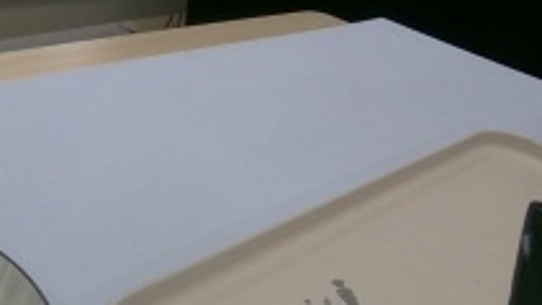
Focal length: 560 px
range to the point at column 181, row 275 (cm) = 24.3
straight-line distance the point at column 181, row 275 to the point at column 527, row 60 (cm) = 116.1
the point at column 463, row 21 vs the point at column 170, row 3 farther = point at column 170, row 3
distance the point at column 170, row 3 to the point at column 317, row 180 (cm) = 165.8
